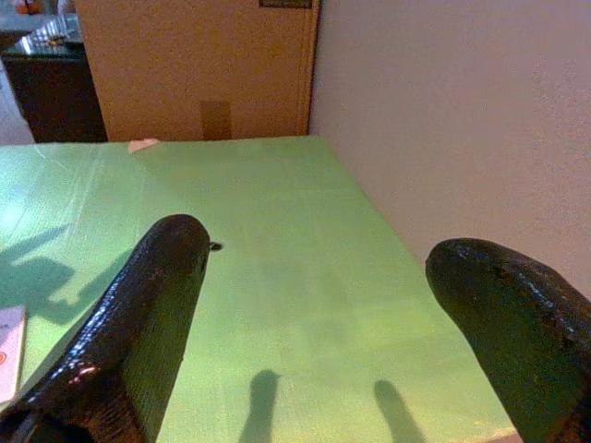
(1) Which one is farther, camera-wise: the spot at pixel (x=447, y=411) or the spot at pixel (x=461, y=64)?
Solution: spot at pixel (x=461, y=64)
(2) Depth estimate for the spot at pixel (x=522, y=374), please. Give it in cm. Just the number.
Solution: 7
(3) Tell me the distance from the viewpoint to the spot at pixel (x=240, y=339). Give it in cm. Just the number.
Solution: 28
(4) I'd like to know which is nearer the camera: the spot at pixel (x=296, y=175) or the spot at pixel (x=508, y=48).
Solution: spot at pixel (x=508, y=48)
